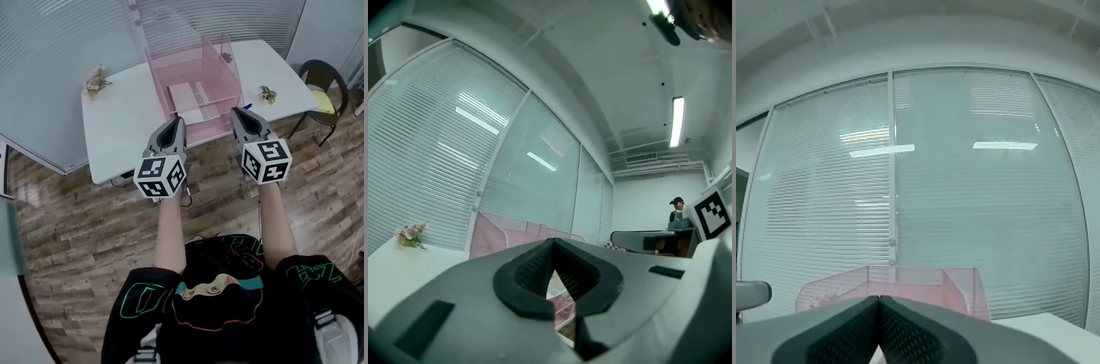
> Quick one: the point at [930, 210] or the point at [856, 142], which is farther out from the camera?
Out of the point at [856, 142] and the point at [930, 210], the one further from the camera is the point at [856, 142].
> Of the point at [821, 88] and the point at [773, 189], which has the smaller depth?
Checking the point at [821, 88] against the point at [773, 189], the one with less depth is the point at [773, 189].
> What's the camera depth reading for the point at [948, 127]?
Along the camera's viewing axis, the point at [948, 127] is 101.4 cm out.
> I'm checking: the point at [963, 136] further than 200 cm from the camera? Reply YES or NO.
NO
